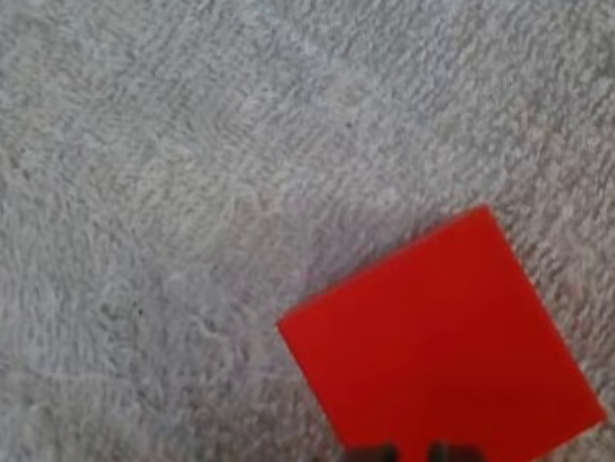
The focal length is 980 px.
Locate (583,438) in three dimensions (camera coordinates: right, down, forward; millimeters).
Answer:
(54, 40, 191)

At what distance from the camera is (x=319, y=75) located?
0.193m

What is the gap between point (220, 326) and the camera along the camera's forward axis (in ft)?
0.636

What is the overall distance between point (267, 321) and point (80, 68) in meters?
0.061

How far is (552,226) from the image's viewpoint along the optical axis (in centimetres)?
19.2

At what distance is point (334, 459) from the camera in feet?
0.634

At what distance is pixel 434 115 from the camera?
19.2 cm

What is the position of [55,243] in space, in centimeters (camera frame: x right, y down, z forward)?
(-4.9, 0.2, 19.5)

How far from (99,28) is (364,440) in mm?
95

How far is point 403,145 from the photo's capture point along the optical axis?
0.632ft

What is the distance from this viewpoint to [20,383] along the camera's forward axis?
0.195m

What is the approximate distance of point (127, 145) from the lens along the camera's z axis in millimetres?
194

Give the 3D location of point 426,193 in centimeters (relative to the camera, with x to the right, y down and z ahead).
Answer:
(2.3, -0.7, 19.2)

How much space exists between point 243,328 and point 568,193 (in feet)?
0.226

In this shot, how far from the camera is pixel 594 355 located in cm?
19.1

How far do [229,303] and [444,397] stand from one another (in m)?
0.052

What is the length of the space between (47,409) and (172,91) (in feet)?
0.216
